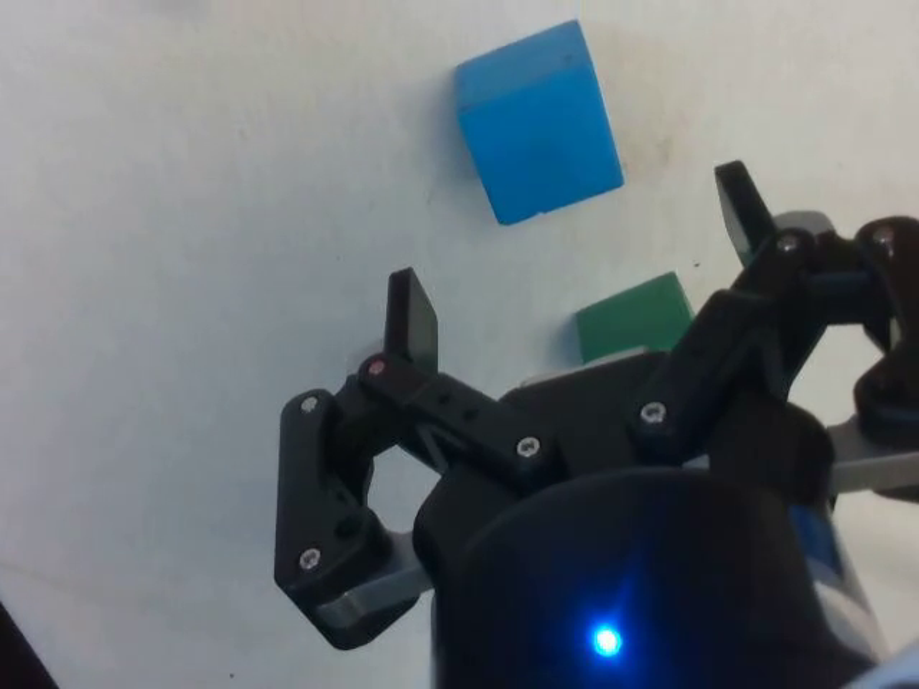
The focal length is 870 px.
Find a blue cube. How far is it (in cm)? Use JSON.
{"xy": [534, 125], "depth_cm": 30.8}
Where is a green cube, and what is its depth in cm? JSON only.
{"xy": [649, 315], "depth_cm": 38.9}
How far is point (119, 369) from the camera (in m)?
0.441
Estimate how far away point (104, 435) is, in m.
0.468
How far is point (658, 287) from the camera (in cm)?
39.9
